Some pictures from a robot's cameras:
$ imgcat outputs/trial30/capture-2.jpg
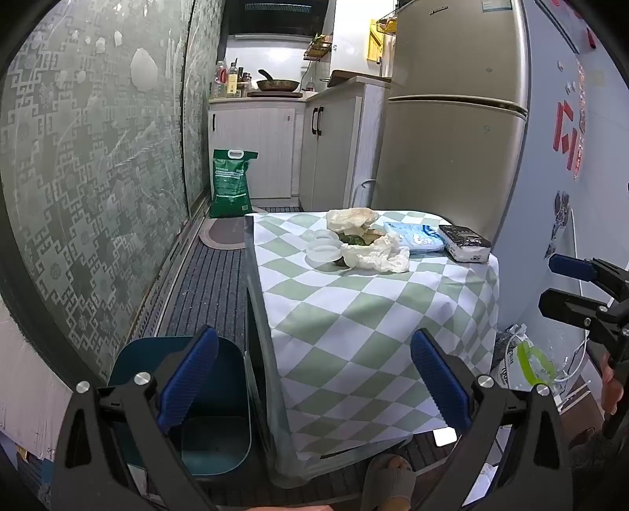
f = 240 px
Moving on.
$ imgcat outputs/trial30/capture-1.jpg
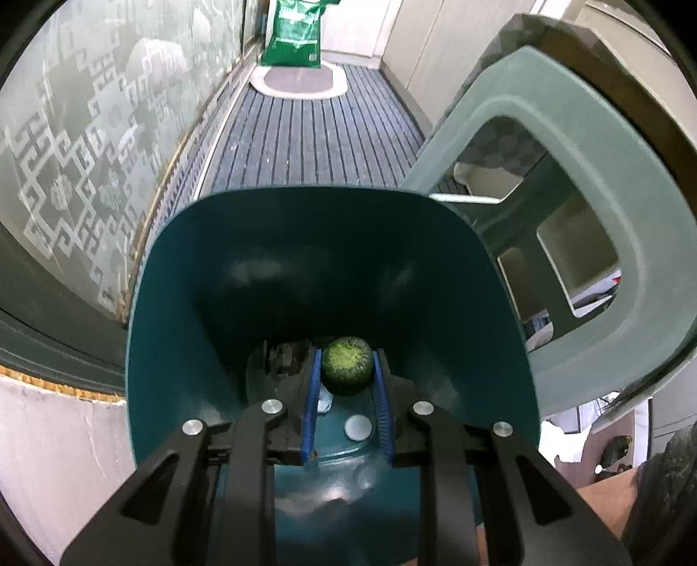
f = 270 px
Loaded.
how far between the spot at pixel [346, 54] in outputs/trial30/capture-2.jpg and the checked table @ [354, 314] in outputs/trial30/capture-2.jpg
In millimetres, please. 1601 millimetres
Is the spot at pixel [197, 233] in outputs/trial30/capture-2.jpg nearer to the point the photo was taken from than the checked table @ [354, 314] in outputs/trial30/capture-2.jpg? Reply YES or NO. NO
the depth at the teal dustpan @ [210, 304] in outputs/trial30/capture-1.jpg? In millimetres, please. 207 millimetres
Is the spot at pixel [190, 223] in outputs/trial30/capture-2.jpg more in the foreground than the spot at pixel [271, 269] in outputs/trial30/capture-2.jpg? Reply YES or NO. NO
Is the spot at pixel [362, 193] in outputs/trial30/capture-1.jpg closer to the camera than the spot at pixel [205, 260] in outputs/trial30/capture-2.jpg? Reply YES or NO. YES
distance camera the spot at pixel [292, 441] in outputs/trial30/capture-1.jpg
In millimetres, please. 69 millimetres
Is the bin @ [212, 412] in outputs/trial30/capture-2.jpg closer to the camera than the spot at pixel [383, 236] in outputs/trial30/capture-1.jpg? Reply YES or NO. NO
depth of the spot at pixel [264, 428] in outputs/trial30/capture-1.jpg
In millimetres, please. 68 millimetres
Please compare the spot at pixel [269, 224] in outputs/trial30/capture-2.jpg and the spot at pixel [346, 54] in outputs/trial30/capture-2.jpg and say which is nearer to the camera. The spot at pixel [269, 224] in outputs/trial30/capture-2.jpg
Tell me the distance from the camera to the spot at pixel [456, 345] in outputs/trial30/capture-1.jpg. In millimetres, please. 208 millimetres
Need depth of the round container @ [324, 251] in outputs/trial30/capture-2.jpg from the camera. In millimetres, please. 266 millimetres
